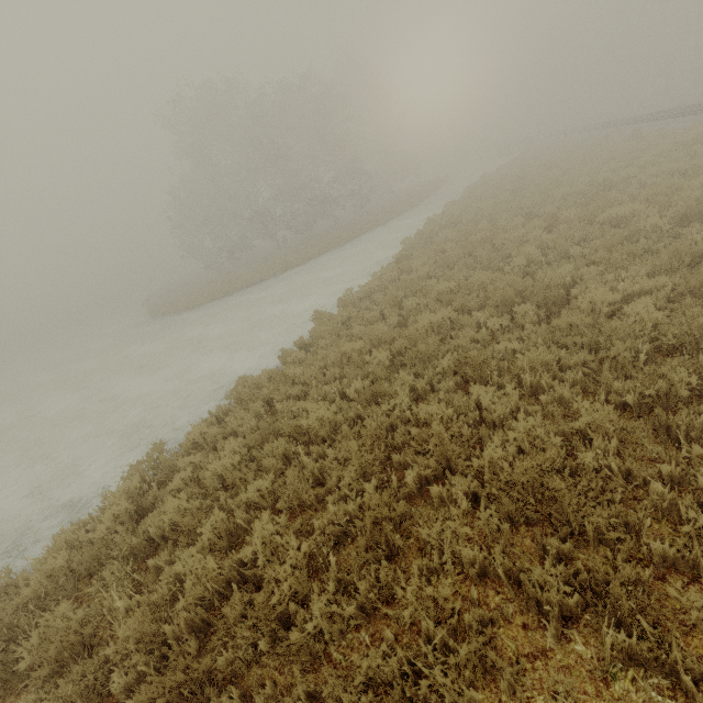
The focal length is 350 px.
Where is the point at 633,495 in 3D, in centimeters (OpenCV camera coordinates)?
(292, 150, 365)

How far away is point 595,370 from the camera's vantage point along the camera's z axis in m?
5.33

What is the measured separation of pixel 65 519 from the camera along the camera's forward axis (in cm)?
741

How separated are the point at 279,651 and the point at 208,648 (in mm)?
769

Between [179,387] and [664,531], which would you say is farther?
[179,387]

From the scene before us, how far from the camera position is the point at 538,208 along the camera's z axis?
13977 millimetres

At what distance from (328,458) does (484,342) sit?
3.95m

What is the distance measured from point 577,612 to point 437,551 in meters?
1.24

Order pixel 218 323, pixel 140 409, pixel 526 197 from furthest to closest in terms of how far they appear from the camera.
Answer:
pixel 218 323, pixel 526 197, pixel 140 409

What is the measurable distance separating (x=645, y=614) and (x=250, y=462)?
529 centimetres

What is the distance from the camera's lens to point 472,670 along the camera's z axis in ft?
9.08

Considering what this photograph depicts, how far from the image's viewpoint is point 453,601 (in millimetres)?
3375

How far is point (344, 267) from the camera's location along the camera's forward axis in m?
21.3

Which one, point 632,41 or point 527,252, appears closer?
point 527,252

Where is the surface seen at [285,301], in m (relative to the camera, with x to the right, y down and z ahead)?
(-3.57, -2.69, 18.91)

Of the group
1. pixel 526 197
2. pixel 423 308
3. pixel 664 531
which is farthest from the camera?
pixel 526 197

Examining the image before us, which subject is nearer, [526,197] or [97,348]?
[526,197]

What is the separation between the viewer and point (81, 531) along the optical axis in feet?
19.2
